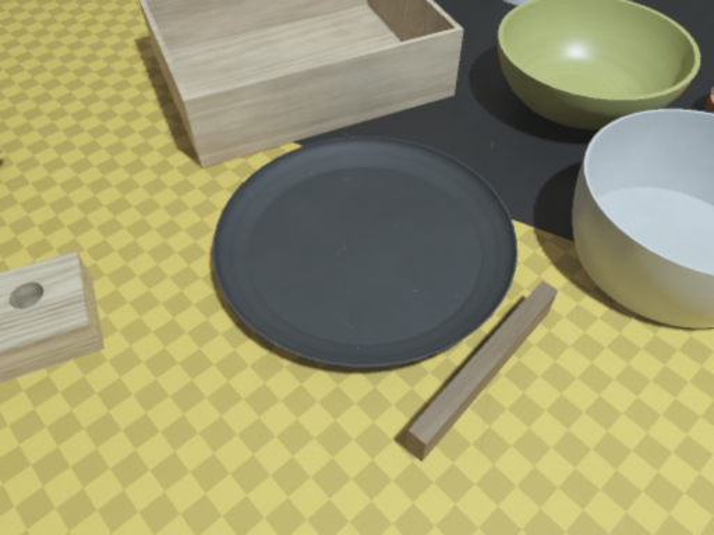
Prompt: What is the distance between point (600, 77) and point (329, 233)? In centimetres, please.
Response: 24.9 centimetres

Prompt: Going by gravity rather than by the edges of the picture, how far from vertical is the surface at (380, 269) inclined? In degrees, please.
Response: 90°

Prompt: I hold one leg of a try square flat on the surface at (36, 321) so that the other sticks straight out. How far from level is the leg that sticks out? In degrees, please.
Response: 90°

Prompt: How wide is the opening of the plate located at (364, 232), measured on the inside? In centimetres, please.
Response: 16.8 centimetres

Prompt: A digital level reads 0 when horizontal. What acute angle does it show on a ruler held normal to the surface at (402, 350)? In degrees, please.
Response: 66°

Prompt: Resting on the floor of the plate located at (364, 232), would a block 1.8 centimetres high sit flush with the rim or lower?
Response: no

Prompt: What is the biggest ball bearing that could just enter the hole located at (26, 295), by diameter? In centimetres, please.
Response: 1.7 centimetres

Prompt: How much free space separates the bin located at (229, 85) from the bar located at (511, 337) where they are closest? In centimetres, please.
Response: 18.0 centimetres

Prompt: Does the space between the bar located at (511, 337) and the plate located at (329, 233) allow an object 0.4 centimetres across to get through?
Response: yes

